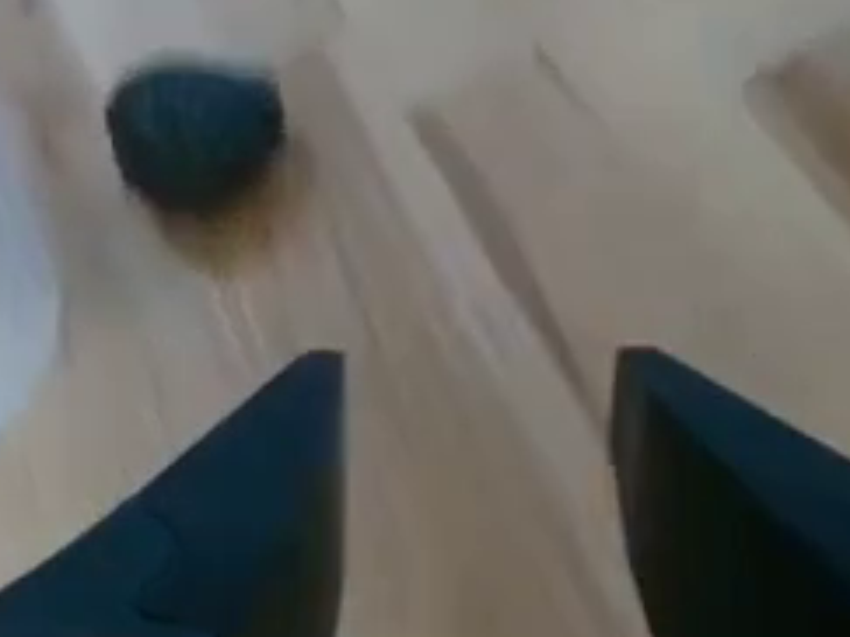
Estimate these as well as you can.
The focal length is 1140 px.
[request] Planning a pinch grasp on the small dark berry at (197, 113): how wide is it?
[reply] Somewhere near 2.7 cm.
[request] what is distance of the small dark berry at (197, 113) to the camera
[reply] About 17.5 cm.
